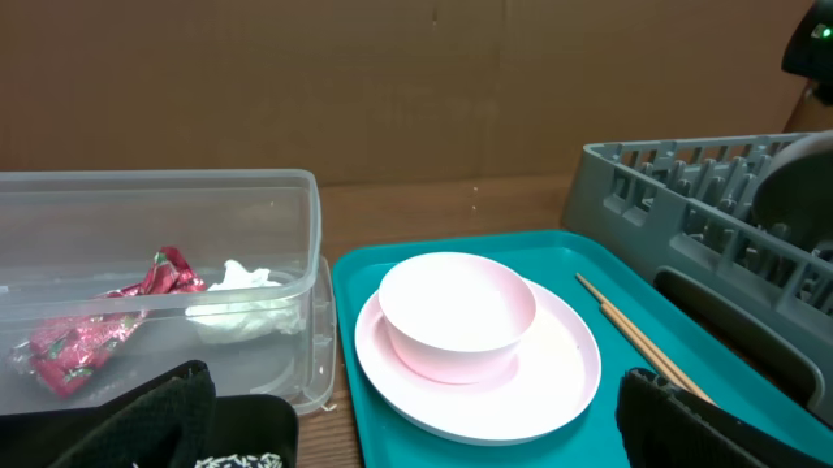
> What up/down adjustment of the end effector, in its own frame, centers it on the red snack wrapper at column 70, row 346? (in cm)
Move the gripper 8.0 cm down.
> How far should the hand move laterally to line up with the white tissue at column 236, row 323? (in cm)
About 10.1 cm left, I think.
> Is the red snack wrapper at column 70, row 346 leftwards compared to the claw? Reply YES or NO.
YES
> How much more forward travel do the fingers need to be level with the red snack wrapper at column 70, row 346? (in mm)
That'd be 104 mm.
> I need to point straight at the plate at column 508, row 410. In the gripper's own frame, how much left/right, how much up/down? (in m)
You'd move 0.062 m right and 0.162 m down.
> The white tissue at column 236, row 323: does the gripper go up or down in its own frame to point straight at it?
You'd move down.
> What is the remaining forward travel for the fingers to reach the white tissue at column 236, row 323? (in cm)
11.9 cm or so.
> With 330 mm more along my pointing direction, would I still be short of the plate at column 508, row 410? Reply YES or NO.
NO
